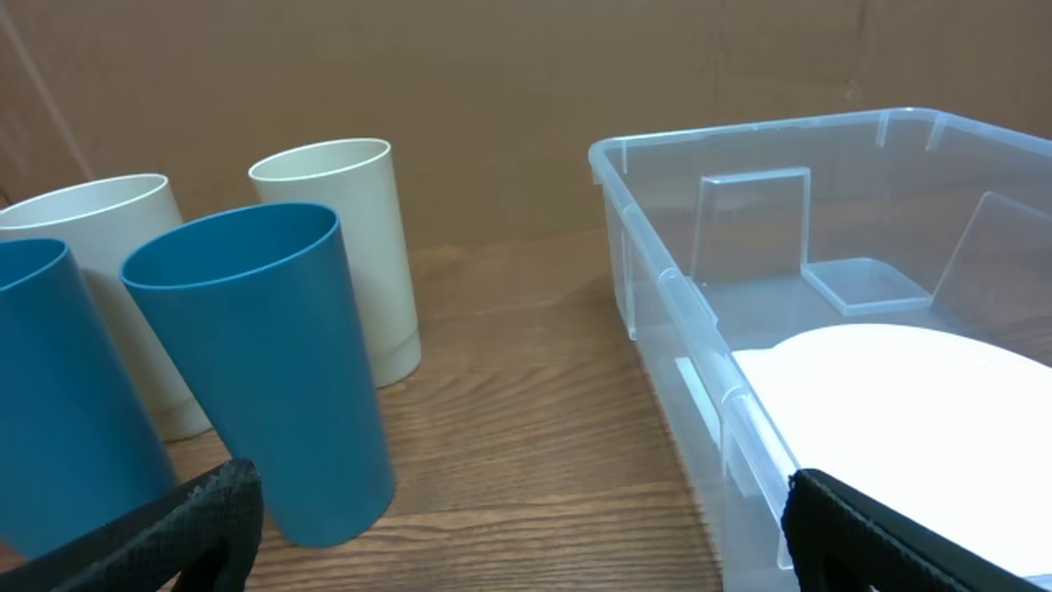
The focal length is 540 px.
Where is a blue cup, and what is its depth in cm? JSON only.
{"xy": [235, 280], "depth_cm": 19.9}
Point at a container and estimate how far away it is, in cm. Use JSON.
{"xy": [845, 221], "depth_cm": 45.8}
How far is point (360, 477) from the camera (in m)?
0.28
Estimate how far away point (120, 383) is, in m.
0.26
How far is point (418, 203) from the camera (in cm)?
59.4
